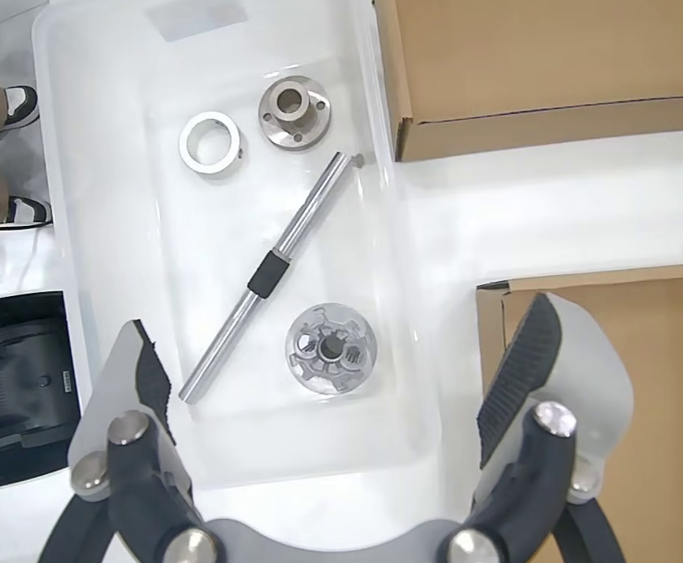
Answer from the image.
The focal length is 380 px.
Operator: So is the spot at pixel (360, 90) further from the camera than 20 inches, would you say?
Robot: No
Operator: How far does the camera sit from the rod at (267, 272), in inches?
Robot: 11.4 inches
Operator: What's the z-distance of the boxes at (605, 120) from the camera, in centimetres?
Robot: 24.0 centimetres
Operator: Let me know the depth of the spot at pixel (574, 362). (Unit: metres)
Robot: 0.079 metres
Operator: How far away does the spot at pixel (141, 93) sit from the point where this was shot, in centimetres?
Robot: 31.8 centimetres
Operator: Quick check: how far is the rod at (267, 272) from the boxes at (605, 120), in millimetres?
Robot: 261 millimetres
